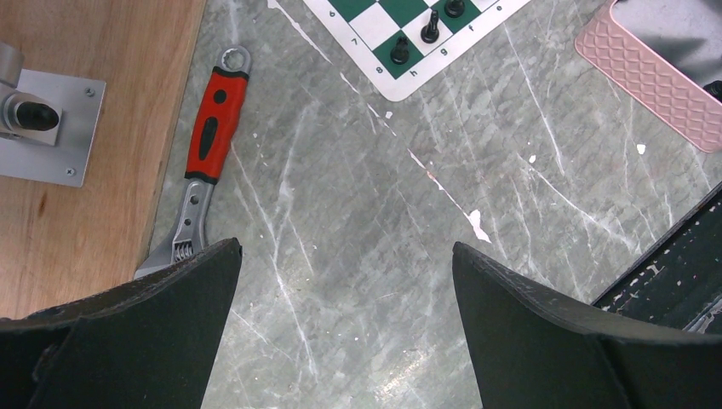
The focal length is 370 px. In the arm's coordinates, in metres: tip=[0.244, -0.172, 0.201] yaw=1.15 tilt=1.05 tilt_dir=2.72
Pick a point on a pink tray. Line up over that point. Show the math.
Pink tray: at (660, 87)
Going straight down, the gripper lands at: (350, 259)
Offset right in the image: about 0.275 m
Offset up in the image: about 0.156 m
Image right, in the arm's axes = (cos(yaw), sin(yaw)) = (cos(1.15), sin(1.15)) = (0.408, 0.913)
Image up, in the arm's axes = (-sin(yaw), cos(yaw)) = (-0.913, 0.408)
Move = offset right * image right + offset up * image up = 0.275 * (0.408, 0.913) + 0.156 * (-0.913, 0.408) = (-0.030, 0.315) m
Target = tip + move = (0.244, -0.172) + (-0.030, 0.315) = (0.214, 0.143) m
Length of the move = sqrt((-0.030)^2 + 0.315^2) = 0.316 m
Lined up before the move (within 0.02 m)? 0.316 >= 0.02, so no
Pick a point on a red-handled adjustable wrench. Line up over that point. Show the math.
Red-handled adjustable wrench: at (224, 95)
Going straight down, the gripper lands at: (350, 259)
Offset right in the image: about -0.119 m
Offset up in the image: about 0.147 m
Image right, in the arm's axes = (cos(yaw), sin(yaw)) = (cos(1.15), sin(1.15)) = (0.408, 0.913)
Image up, in the arm's axes = (-sin(yaw), cos(yaw)) = (-0.913, 0.408)
Move = offset right * image right + offset up * image up = -0.119 * (0.408, 0.913) + 0.147 * (-0.913, 0.408) = (-0.183, -0.049) m
Target = tip + move = (0.244, -0.172) + (-0.183, -0.049) = (0.061, -0.221) m
Length of the move = sqrt((-0.183)^2 + (-0.049)^2) = 0.189 m
Lined up before the move (within 0.02 m)? 0.189 >= 0.02, so no
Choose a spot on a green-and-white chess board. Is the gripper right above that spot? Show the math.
Green-and-white chess board: at (367, 23)
Going straight down, the gripper lands at: (350, 259)
Offset right in the image: about 0.013 m
Offset up in the image: about 0.229 m
Image right, in the arm's axes = (cos(yaw), sin(yaw)) = (cos(1.15), sin(1.15)) = (0.408, 0.913)
Image up, in the arm's axes = (-sin(yaw), cos(yaw)) = (-0.913, 0.408)
Move = offset right * image right + offset up * image up = 0.013 * (0.408, 0.913) + 0.229 * (-0.913, 0.408) = (-0.204, 0.105) m
Target = tip + move = (0.244, -0.172) + (-0.204, 0.105) = (0.040, -0.067) m
Length of the move = sqrt((-0.204)^2 + 0.105^2) = 0.229 m
Lined up (within 0.02 m)? 0.229 >= 0.02, so no
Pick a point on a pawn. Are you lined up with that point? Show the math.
Pawn: at (399, 51)
Going straight down, the gripper lands at: (350, 259)
Offset right in the image: about 0.044 m
Offset up in the image: about 0.198 m
Image right, in the arm's axes = (cos(yaw), sin(yaw)) = (cos(1.15), sin(1.15)) = (0.408, 0.913)
Image up, in the arm's axes = (-sin(yaw), cos(yaw)) = (-0.913, 0.408)
Move = offset right * image right + offset up * image up = 0.044 * (0.408, 0.913) + 0.198 * (-0.913, 0.408) = (-0.163, 0.121) m
Target = tip + move = (0.244, -0.172) + (-0.163, 0.121) = (0.081, -0.051) m
Length of the move = sqrt((-0.163)^2 + 0.121^2) = 0.203 m
Lined up (within 0.02 m)? 0.203 >= 0.02, so no
